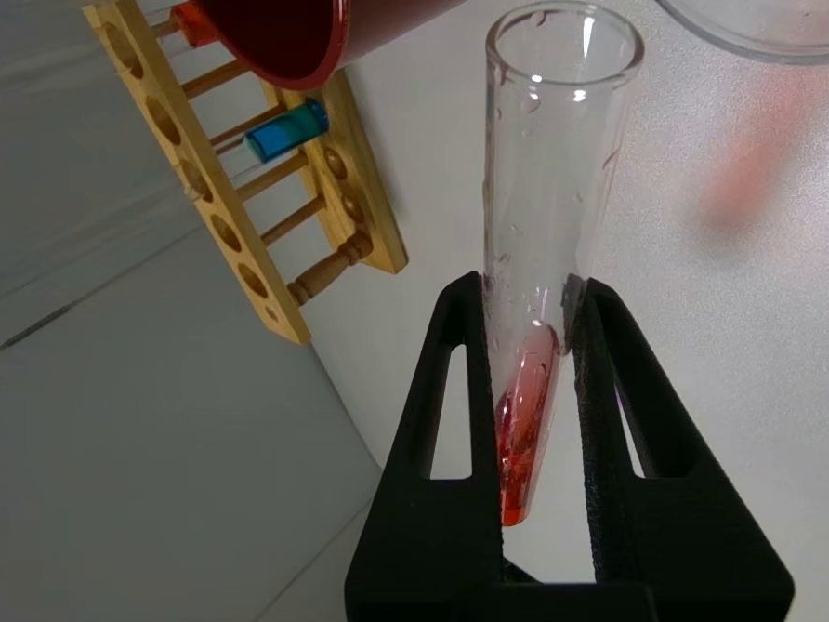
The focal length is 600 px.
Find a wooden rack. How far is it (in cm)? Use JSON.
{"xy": [334, 159], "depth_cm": 34.1}
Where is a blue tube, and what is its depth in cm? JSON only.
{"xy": [276, 136], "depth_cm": 29.7}
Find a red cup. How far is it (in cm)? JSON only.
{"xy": [296, 29], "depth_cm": 17.8}
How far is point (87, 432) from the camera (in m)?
0.49
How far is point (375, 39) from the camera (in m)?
0.16
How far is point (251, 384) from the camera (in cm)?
59.2
